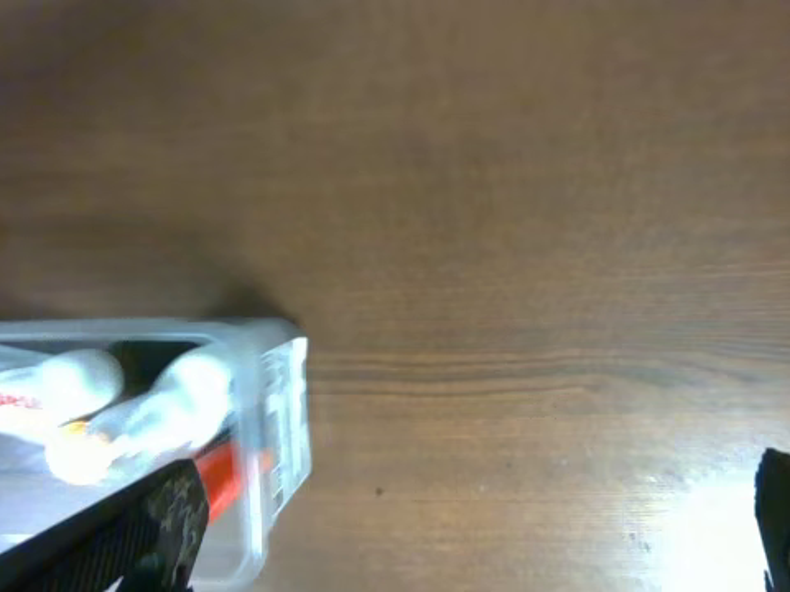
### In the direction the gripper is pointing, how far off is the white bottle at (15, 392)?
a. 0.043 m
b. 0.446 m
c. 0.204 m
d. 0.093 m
c

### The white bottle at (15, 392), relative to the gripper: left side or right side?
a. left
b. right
a

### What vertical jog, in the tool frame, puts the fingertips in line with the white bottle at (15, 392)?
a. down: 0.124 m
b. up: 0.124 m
a

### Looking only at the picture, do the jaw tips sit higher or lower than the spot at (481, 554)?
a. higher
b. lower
a

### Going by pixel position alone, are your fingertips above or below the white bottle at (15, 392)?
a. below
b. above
a

